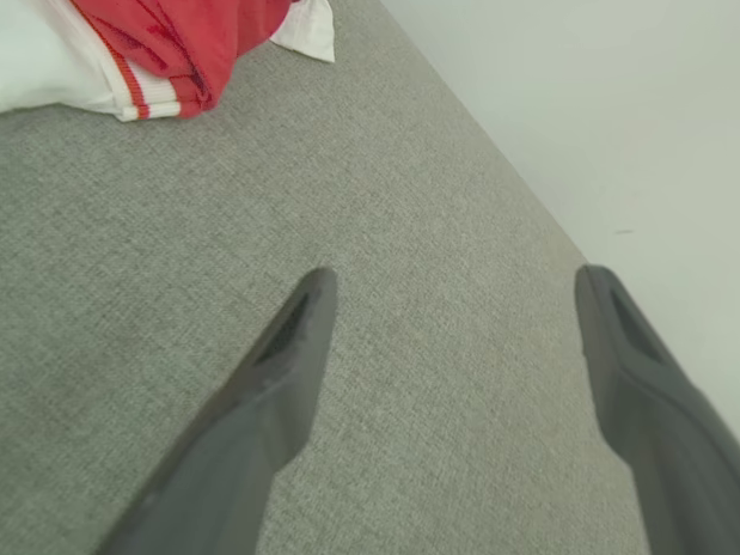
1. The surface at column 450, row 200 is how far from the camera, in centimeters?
32.0
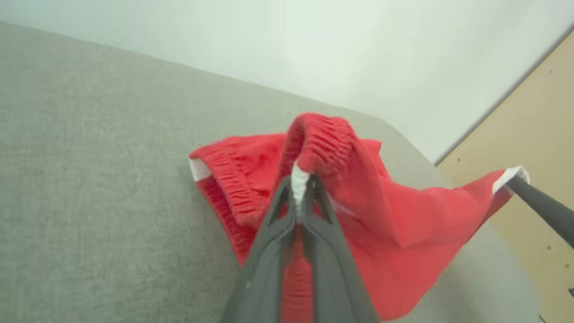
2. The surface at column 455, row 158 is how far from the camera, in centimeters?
119.9
